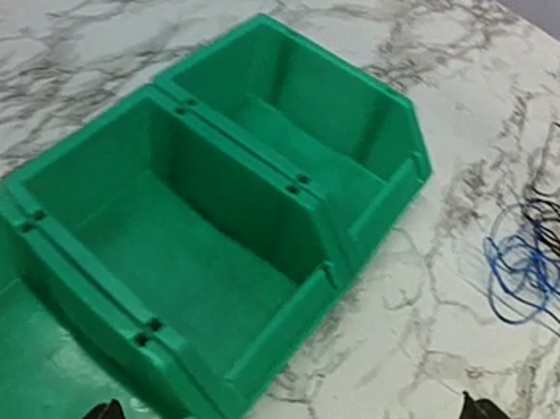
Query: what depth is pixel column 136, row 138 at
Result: ~0.349 meters
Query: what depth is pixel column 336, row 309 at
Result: ~0.355 meters
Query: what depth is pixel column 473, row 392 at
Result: ~0.333 meters
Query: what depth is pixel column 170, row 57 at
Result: ~0.471 meters
